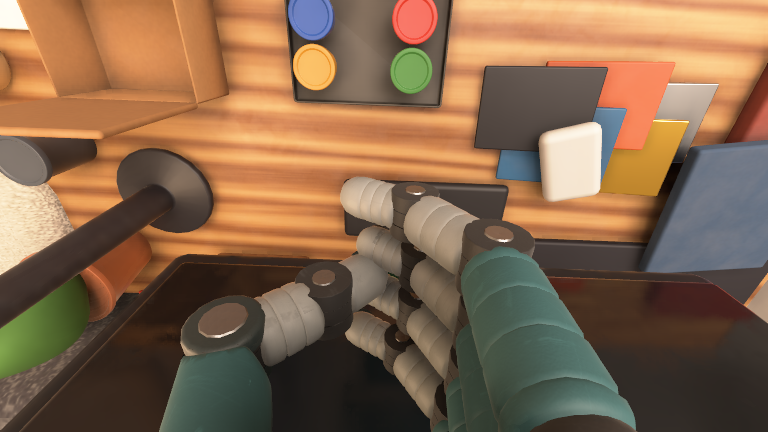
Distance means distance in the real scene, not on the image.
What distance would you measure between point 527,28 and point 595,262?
1.403 feet

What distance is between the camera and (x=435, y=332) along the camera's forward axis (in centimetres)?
11.3

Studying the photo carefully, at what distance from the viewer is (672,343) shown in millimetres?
257

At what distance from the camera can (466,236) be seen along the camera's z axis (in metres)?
0.080

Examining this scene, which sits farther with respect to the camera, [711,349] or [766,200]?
[766,200]

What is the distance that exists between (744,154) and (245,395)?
67.2 cm

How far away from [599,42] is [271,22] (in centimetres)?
45.5

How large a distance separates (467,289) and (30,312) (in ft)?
1.946

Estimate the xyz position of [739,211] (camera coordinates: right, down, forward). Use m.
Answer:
(0.560, -0.007, 0.501)

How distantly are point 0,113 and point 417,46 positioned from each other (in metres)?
0.464

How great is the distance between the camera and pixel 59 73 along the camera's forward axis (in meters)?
0.403

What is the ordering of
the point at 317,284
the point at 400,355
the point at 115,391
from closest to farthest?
the point at 317,284, the point at 400,355, the point at 115,391

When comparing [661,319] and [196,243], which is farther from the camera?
[196,243]

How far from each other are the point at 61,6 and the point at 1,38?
148 mm

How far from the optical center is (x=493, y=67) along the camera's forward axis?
0.449 metres

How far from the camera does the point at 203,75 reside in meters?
0.412

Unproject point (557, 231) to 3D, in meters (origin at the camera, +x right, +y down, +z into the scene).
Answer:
(0.319, 0.029, 0.585)

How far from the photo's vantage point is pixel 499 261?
0.230ft

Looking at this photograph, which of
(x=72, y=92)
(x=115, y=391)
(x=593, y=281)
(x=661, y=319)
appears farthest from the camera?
(x=72, y=92)

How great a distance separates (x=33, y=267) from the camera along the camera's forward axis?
0.338 m

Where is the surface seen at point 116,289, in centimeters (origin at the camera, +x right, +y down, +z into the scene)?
(-44.2, 12.1, 52.5)

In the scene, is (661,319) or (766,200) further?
(766,200)

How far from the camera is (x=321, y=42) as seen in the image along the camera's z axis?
445 millimetres
